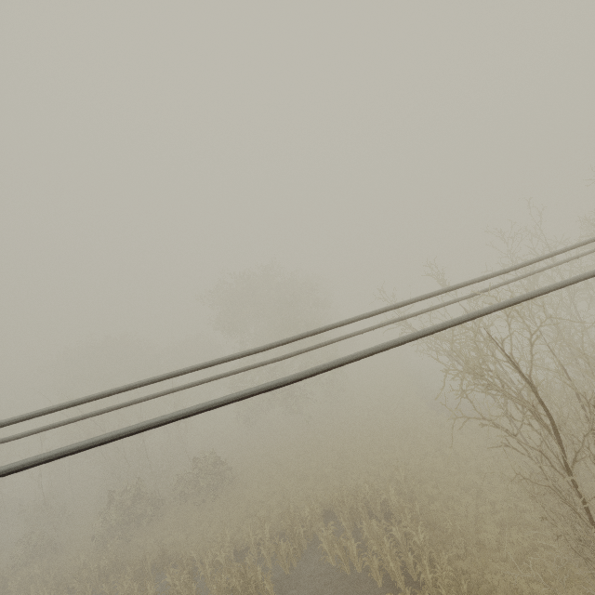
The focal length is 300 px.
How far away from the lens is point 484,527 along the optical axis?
12.6 metres

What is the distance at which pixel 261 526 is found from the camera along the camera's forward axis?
1662 cm

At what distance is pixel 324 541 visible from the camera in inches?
550

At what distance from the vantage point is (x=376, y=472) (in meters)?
19.1

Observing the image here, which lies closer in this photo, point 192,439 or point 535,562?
point 535,562

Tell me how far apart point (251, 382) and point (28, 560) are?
67.8 feet

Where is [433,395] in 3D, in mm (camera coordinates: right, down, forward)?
(13133, 9458, 28688)

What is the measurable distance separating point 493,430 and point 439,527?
8531 mm

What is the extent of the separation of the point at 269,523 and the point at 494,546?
11.8 metres

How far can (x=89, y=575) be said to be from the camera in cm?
1766

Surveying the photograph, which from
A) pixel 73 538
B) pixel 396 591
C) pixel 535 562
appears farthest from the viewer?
pixel 73 538

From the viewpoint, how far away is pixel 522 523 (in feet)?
41.3

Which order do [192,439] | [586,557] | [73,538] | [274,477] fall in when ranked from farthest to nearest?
[192,439] → [73,538] → [274,477] → [586,557]

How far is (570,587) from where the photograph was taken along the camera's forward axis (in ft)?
32.7

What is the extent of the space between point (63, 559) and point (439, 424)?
1180 inches

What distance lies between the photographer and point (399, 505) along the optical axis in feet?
48.7

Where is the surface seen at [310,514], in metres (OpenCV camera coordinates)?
(0.67, 11.54, 15.81)

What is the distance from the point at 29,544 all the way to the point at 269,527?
19.6 m

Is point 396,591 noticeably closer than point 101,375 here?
Yes
